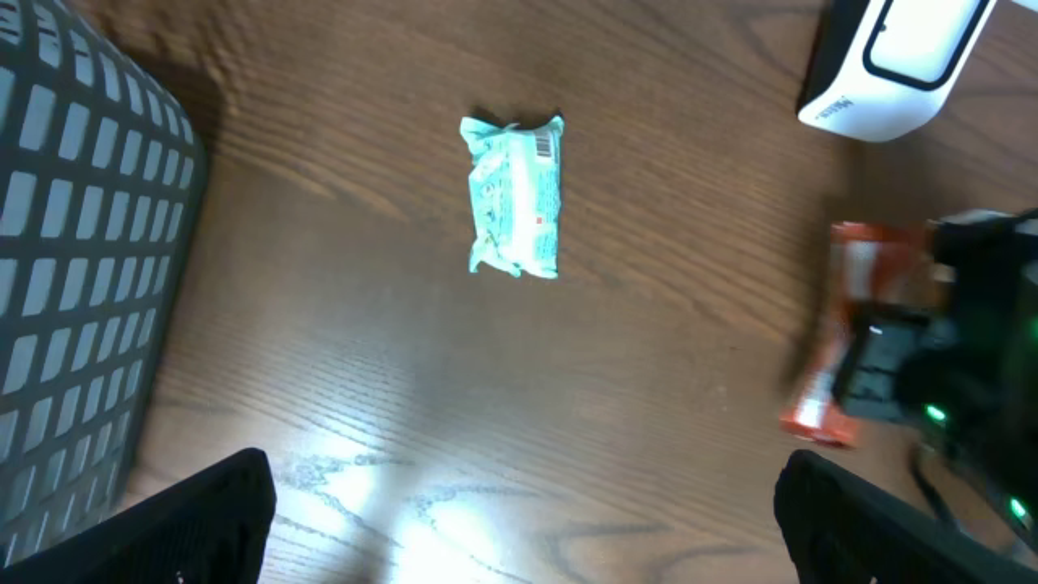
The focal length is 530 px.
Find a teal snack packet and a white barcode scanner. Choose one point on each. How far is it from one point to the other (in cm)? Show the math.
Teal snack packet: at (516, 156), depth ≈ 38.4 cm
White barcode scanner: at (896, 46), depth ≈ 37.3 cm
Difference in the image plane ≈ 28.2 cm
Depth difference = 38.4 − 37.3 = 1.1 cm
Total distance = √(difference in the image plane² + depth difference²) = √(28.2² + 1.1²) = 28.2 cm
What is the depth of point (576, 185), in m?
0.430
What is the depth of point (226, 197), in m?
0.404
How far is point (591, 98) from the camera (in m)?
0.428
